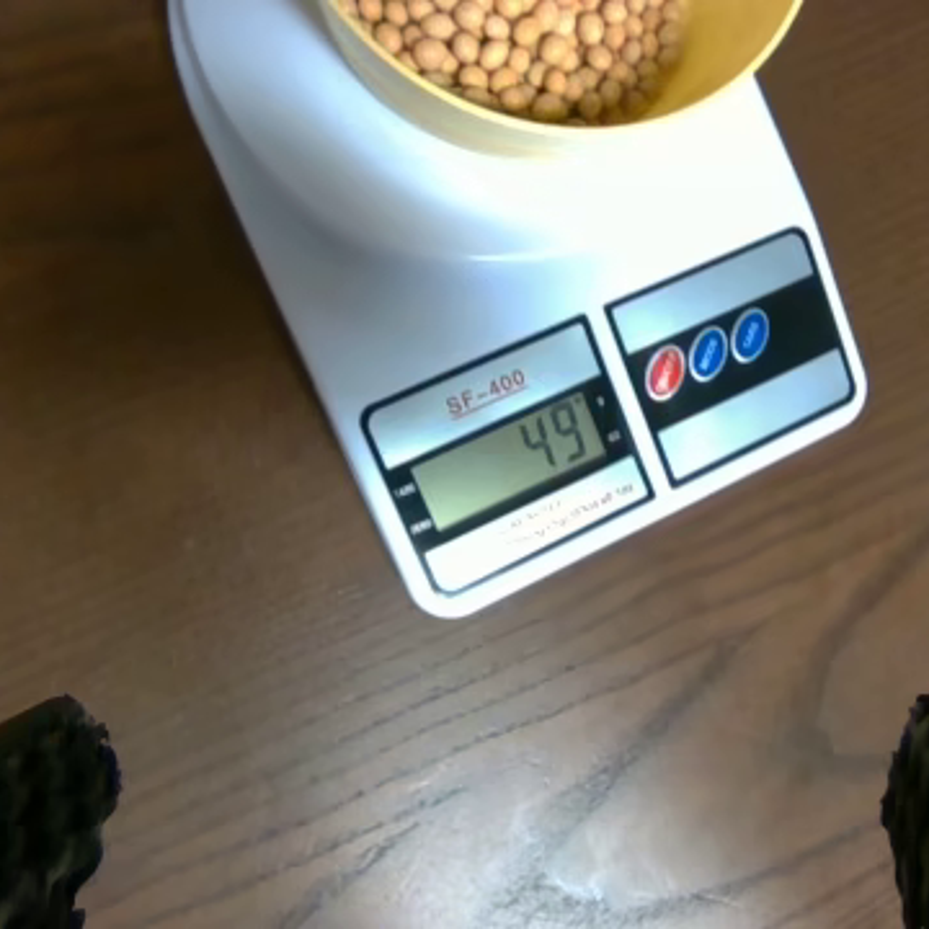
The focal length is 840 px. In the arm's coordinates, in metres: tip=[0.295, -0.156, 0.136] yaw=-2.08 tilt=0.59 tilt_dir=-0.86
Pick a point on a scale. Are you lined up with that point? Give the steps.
Scale: pixel (569, 321)
Spot straight below the gripper: (391, 630)
Offset right in the image: about 0.044 m
Offset up in the image: about 0.084 m
Image right, in the arm's axes = (cos(yaw), sin(yaw)) = (cos(-2.08), sin(-2.08)) = (-0.487, -0.873)
Image up, in the arm's axes = (-sin(yaw), cos(yaw)) = (0.873, -0.487)
Move = offset right * image right + offset up * image up = 0.044 * (-0.487, -0.873) + 0.084 * (0.873, -0.487) = (0.052, -0.079) m
Goal = tip + move = (0.295, -0.156) + (0.052, -0.079) = (0.347, -0.235) m
Distance to move = sqrt(0.052^2 + (-0.079)^2) = 0.095 m
Lined up (within 0.02 m)? 0.095 >= 0.02, so no
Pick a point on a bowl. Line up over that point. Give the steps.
Bowl: pixel (540, 140)
Spot straight below the gripper: (391, 630)
Offset right in the image: about 0.020 m
Offset up in the image: about 0.105 m
Image right, in the arm's axes = (cos(yaw), sin(yaw)) = (cos(-2.08), sin(-2.08)) = (-0.487, -0.873)
Image up, in the arm's axes = (-sin(yaw), cos(yaw)) = (0.873, -0.487)
Move = offset right * image right + offset up * image up = 0.020 * (-0.487, -0.873) + 0.105 * (0.873, -0.487) = (0.082, -0.069) m
Goal = tip + move = (0.295, -0.156) + (0.082, -0.069) = (0.377, -0.225) m
Distance to move = sqrt(0.082^2 + (-0.069)^2) = 0.107 m
Lined up before moving (within 0.02 m)? 0.107 >= 0.02, so no
